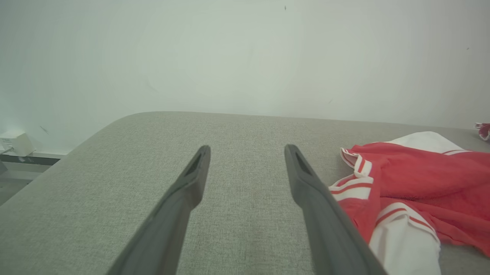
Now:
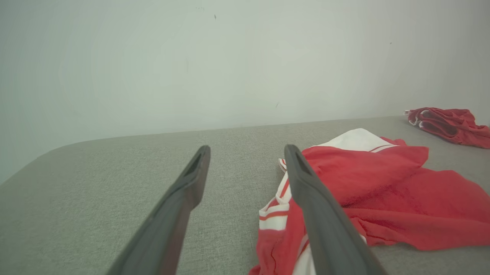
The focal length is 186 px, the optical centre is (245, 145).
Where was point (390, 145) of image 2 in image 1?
[465, 150]
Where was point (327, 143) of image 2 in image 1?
[392, 141]
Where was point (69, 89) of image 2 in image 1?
[146, 65]
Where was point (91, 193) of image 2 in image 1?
[171, 151]
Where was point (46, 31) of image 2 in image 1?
[135, 10]
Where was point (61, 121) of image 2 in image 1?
[135, 92]
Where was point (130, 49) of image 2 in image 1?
[203, 32]
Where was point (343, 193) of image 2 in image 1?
[411, 187]
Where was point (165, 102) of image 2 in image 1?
[225, 86]
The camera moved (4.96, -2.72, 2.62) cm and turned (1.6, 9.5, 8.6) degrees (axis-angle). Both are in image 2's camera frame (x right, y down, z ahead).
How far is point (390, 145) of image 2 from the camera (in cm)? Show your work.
In image 1: (465, 150)
Lens distortion: too large to triangulate
Depth by eye ≈ 27.5 cm
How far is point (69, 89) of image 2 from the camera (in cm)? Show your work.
In image 1: (146, 65)
Lens distortion: too large to triangulate
Depth by eye ≈ 47.1 cm
